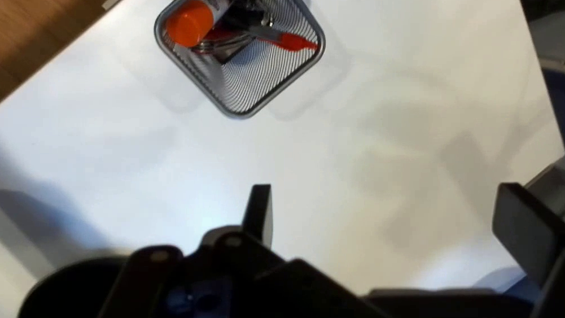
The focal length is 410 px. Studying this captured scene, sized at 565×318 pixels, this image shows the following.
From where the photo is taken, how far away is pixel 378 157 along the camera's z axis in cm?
51.5

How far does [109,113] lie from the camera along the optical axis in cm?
41.0

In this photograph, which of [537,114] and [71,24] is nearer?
[537,114]

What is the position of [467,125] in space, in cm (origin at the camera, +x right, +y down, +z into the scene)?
(24.2, -4.4, 52.9)

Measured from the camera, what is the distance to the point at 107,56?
387mm

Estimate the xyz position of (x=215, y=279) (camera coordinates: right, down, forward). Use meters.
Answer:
(-0.018, 0.032, 0.114)

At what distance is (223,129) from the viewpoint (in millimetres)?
446

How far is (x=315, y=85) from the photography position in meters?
0.449

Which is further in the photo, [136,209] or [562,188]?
[562,188]

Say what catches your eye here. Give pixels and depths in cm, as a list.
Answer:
- orange cap (189, 22): 29.1 cm
- red-tipped pen (296, 42): 32.4 cm

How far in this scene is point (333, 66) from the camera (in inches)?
17.51

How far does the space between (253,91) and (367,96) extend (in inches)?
6.94

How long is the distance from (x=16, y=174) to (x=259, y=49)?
26.4cm

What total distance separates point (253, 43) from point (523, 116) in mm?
393

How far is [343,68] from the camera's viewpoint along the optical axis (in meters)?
0.448

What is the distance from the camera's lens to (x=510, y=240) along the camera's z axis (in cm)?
14.4

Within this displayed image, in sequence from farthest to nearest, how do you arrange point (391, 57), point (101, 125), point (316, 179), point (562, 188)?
point (562, 188), point (316, 179), point (391, 57), point (101, 125)

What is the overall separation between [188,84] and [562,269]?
1.228 ft
